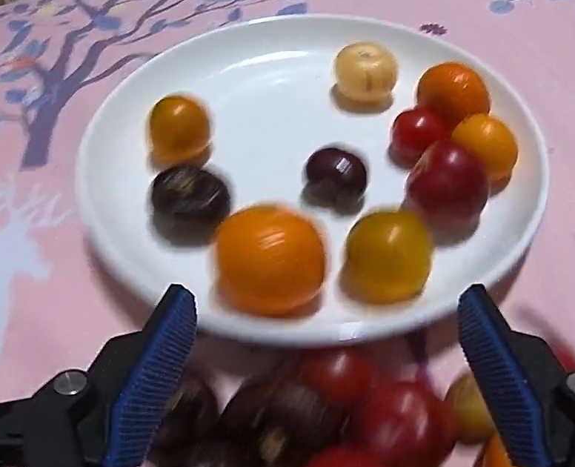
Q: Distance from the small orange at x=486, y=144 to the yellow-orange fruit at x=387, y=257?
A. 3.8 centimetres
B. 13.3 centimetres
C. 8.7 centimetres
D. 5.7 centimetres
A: C
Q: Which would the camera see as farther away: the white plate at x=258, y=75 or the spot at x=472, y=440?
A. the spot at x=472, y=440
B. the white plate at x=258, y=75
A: B
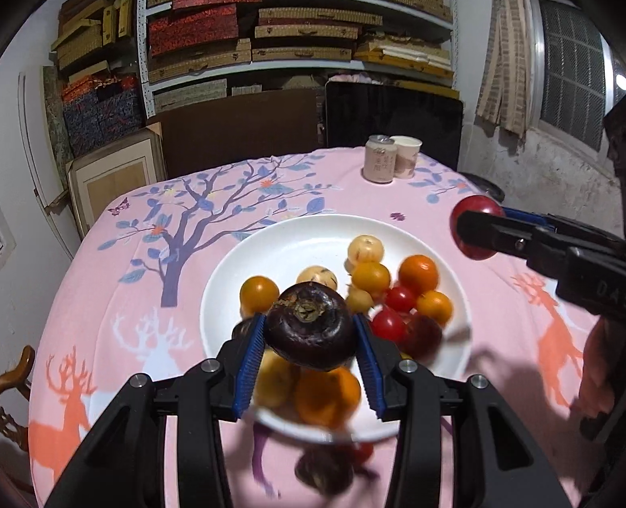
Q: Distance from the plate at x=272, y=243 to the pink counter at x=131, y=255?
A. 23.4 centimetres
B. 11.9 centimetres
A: A
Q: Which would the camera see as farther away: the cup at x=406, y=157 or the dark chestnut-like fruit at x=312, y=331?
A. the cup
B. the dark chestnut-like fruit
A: A
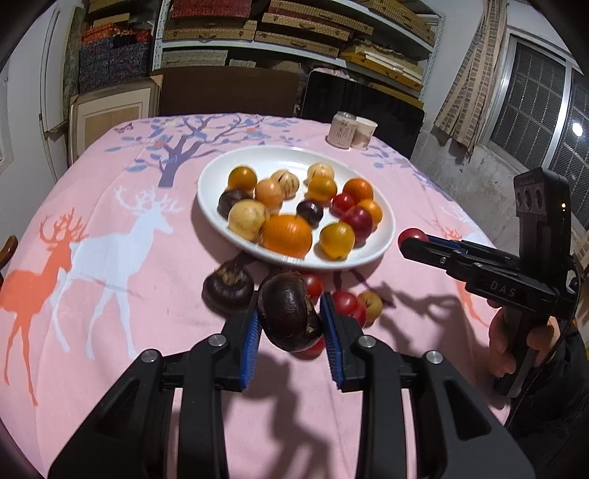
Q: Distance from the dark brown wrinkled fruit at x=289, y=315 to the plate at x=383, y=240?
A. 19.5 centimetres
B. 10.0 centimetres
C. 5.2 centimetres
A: A
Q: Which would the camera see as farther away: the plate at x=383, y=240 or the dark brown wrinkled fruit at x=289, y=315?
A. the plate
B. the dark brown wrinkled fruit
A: A
